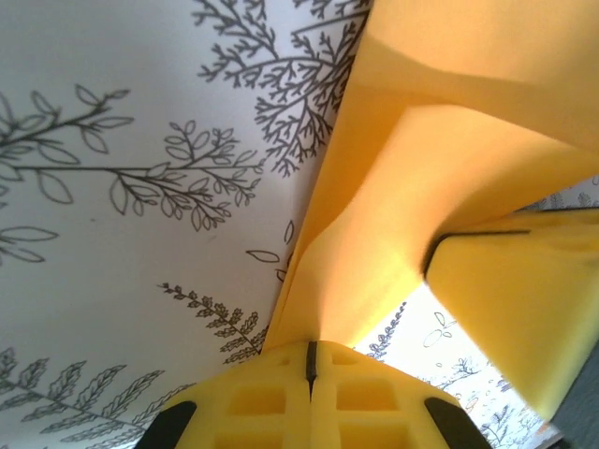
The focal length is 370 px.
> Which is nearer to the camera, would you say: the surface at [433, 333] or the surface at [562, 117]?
surface at [562, 117]
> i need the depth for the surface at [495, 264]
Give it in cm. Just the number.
8.1
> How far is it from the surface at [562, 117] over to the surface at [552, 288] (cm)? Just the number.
5.2
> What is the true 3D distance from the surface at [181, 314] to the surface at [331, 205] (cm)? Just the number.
3.6
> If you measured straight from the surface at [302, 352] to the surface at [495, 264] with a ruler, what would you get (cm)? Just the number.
4.7
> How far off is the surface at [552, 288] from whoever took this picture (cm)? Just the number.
7.0
